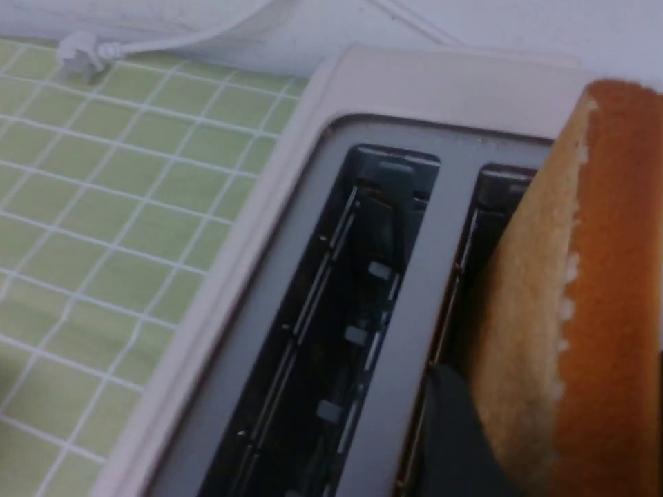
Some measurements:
Input: Looking at this photo, what's the depth of pixel column 404, row 348?
[A] 18 cm
[B] 38 cm
[C] 26 cm
Output: A
Input: Please report the distance between the lens and pixel column 110, row 25.
[A] 97 cm
[B] 50 cm
Output: B
Input: Find the depth of pixel column 485, row 228.
[A] 35 cm
[B] 21 cm
Output: B
Input: Tell me the distance from the viewpoint to pixel column 118, row 163.
[A] 47 cm
[B] 32 cm
[C] 15 cm
[D] 22 cm
Output: A
Input: Does pixel column 389, row 70 sit beyond the 40 cm mark from the camera?
[A] No
[B] Yes
Output: A
Input: If you measured from the camera, would pixel column 98, row 25 or pixel column 524, row 34 be closer?
[A] pixel column 98, row 25
[B] pixel column 524, row 34
Output: B
Input: Pixel column 389, row 70 is how far from pixel column 118, row 163?
[A] 108 cm
[B] 29 cm
[C] 15 cm
[D] 56 cm
Output: B
